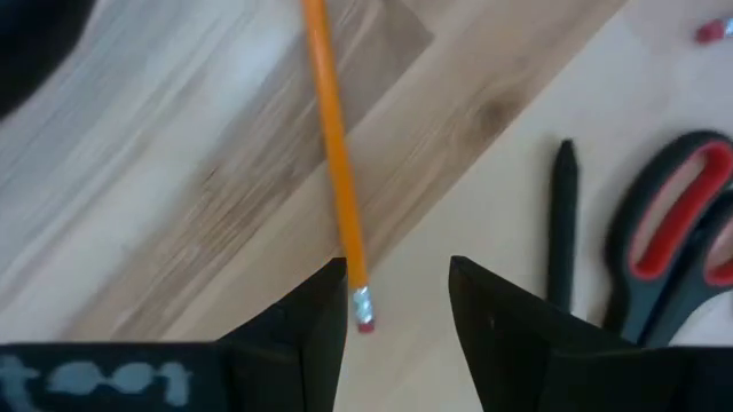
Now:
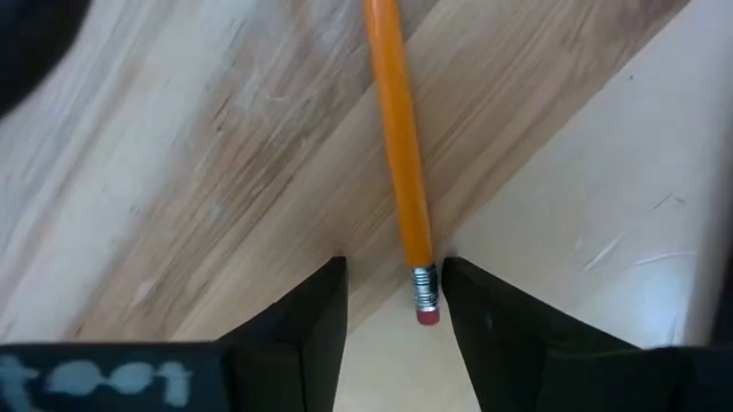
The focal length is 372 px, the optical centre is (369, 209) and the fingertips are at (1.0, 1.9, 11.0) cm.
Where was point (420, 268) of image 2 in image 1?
[360, 288]
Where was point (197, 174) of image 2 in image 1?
[184, 223]
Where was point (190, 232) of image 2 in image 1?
[172, 268]
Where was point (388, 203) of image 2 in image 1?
[332, 242]
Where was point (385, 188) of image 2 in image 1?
[329, 232]
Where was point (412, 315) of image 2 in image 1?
[353, 325]
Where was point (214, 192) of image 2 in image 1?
[196, 237]
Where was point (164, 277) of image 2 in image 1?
[144, 305]
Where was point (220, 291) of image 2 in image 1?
[193, 316]
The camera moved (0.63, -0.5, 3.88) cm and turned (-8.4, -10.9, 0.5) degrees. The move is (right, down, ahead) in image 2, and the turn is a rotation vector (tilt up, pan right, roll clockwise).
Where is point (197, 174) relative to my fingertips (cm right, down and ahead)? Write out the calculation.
Same point in image 1: (184, 223)
Lens distortion: small
Without the rotation = (184, 223) rotated by (8.4, 10.9, -0.5) degrees = (265, 170)
Parallax in x = 265 - 197 = 68 px
Pixels from centre = 265 - 369 = -104 px
Depth = (focal length * move right - pixels from centre * move ahead) / parallax = (372 * 0.63 - (-104) * 3.88) / 68 = (234.36 - (-403.52)) / 68 = 637.88 / 68 = 9.4 cm
Right of the camera = (x - centre x) * depth / focal length = (197 - 369) * 9.4 / 372 = -4.3 cm
Down from the camera = (y - centre y) * depth / focal length = (174 - 209) * 9.4 / 372 = -0.9 cm
From the fingertips = (right, down, depth) - fingertips = (-4.3, -0.9, 9.4) - (1.0, 1.9, 11.0) = (-5.3, -2.8, -1.6) cm
Between the fingers? no
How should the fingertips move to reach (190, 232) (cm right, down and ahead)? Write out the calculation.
Same point in image 1: (172, 268)
Lens distortion: small
Without the rotation = (172, 268) rotated by (8.4, 10.9, -0.5) degrees = (257, 212)
Parallax in x = 257 - 190 = 67 px
Pixels from centre = 257 - 369 = -112 px
Depth = (focal length * move right - pixels from centre * move ahead) / parallax = (372 * 0.63 - (-112) * 3.88) / 67 = (234.36 - (-434.56)) / 67 = 668.92 / 67 = 10.0 cm
Right of the camera = (x - centre x) * depth / focal length = (190 - 369) * 10.0 / 372 = -4.8 cm
Down from the camera = (y - centre y) * depth / focal length = (232 - 209) * 10.0 / 372 = 0.6 cm
From the fingertips = (right, down, depth) - fingertips = (-4.8, 0.6, 10.0) - (1.0, 1.9, 11.0) = (-5.8, -1.3, -1.0) cm
Between the fingers? no
